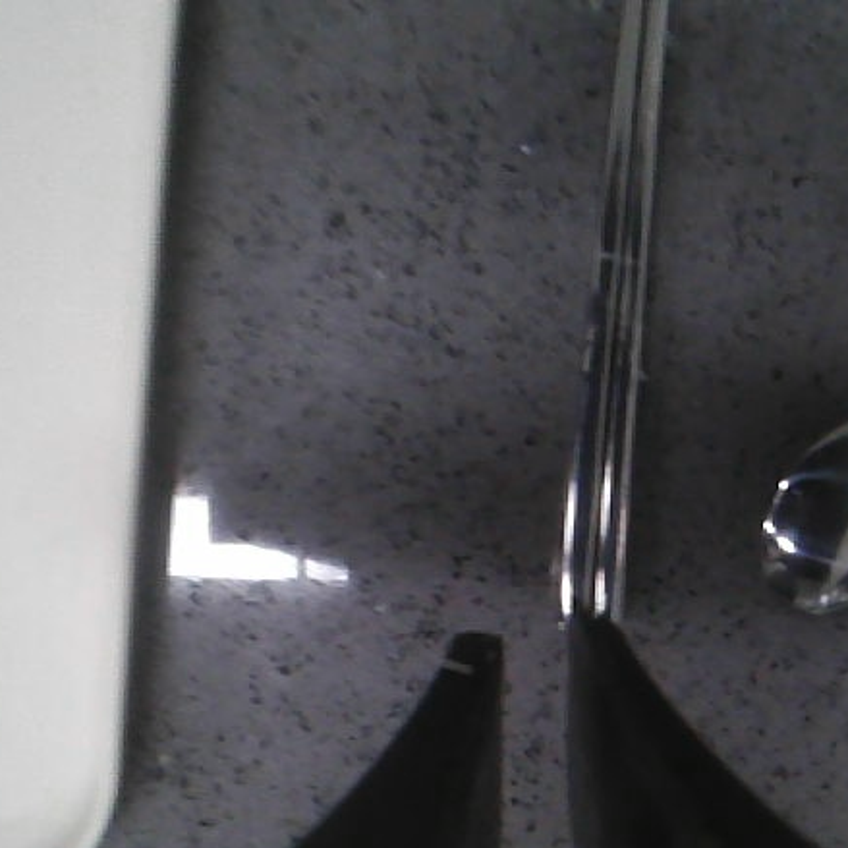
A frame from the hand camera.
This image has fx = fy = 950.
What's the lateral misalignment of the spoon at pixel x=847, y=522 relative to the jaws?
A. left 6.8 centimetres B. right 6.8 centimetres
B
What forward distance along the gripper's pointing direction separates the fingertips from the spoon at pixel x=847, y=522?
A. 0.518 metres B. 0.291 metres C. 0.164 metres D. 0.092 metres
D
